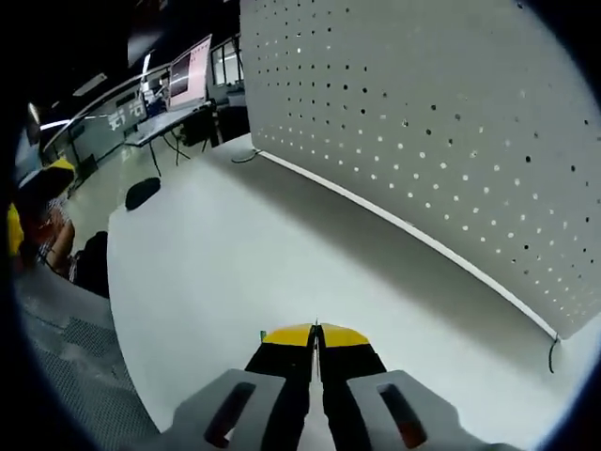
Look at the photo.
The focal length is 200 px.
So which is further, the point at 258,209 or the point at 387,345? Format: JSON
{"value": "point at 258,209"}
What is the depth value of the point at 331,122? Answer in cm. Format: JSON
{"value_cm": 22.8}
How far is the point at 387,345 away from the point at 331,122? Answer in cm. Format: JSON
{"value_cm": 25.7}
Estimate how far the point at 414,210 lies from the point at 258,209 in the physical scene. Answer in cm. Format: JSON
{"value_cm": 20.4}
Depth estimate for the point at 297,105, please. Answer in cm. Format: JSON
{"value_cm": 24.9}
